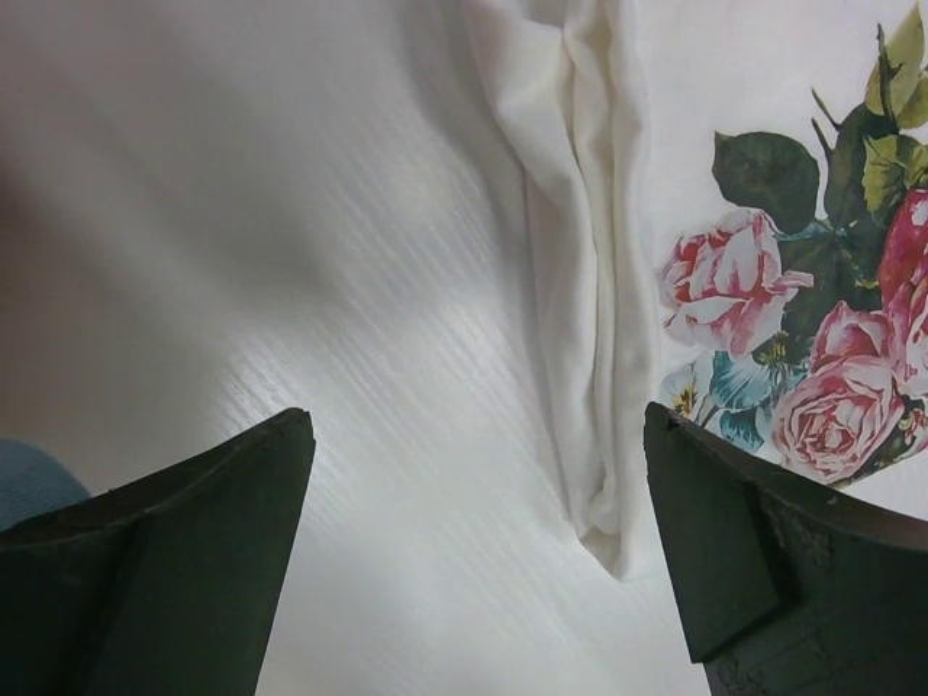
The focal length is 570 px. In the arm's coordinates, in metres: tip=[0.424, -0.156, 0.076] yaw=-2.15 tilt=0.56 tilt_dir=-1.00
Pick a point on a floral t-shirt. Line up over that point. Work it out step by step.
Floral t-shirt: at (793, 297)
Spot straight below the gripper: (437, 349)
Gap right in the image: about 0.146 m
Gap up in the image: about 0.008 m
Image right, in the arm's axes = (cos(yaw), sin(yaw)) = (cos(-2.15), sin(-2.15)) = (-0.547, -0.837)
Image up, in the arm's axes = (-sin(yaw), cos(yaw)) = (0.837, -0.547)
Move = gap right * image right + gap up * image up = 0.146 * (-0.547, -0.837) + 0.008 * (0.837, -0.547) = (-0.073, -0.127) m
New position = tip + move = (0.424, -0.156) + (-0.073, -0.127) = (0.351, -0.283) m
Distance to move = sqrt((-0.073)^2 + (-0.127)^2) = 0.146 m
Lined up before the move (within 0.02 m)? 0.146 >= 0.02, so no
